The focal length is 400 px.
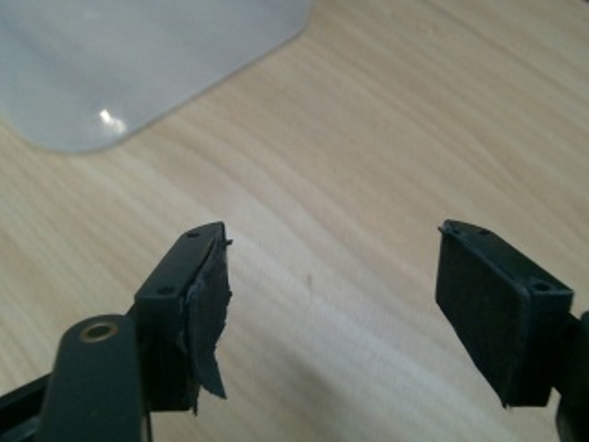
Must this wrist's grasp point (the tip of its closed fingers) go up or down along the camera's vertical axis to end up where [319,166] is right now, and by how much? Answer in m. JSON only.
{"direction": "up", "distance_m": 0.032}

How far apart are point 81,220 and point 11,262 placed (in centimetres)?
2.6

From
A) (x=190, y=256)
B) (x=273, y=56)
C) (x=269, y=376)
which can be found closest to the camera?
(x=190, y=256)

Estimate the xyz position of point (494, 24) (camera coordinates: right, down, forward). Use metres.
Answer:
(0.146, -0.144, 0.288)

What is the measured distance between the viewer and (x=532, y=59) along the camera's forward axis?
0.274 metres

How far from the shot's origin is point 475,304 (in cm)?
8.2

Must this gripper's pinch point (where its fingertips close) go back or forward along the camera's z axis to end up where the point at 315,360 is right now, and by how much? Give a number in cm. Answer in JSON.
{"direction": "forward", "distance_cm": 3.0}

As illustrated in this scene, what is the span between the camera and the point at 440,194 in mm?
194

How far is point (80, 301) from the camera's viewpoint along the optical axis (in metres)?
0.137

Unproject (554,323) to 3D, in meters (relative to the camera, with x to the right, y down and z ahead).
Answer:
(0.044, 0.017, 0.067)

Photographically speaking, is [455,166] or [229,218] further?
[455,166]

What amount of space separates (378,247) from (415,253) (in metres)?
0.017

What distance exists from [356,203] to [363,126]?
5.0cm

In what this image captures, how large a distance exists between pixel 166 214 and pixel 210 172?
28mm

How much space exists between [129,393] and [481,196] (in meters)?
0.190

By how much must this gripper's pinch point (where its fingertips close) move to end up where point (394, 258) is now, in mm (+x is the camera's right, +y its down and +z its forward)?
(32, 10, 58)

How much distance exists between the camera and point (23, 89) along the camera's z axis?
0.573 feet

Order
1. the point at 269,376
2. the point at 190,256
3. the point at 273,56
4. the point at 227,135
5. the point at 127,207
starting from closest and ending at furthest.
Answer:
the point at 190,256 < the point at 269,376 < the point at 127,207 < the point at 227,135 < the point at 273,56

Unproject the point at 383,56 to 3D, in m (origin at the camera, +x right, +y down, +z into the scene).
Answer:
(0.054, -0.100, 0.242)

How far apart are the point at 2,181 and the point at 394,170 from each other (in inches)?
6.55

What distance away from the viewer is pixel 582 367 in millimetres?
62

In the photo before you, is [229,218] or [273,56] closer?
[229,218]

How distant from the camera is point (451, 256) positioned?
3.63 inches

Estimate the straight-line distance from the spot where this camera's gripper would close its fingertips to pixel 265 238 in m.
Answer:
0.056

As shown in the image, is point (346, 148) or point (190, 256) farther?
point (346, 148)

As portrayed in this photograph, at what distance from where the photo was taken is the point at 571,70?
0.908 feet

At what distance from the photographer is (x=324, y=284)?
158mm
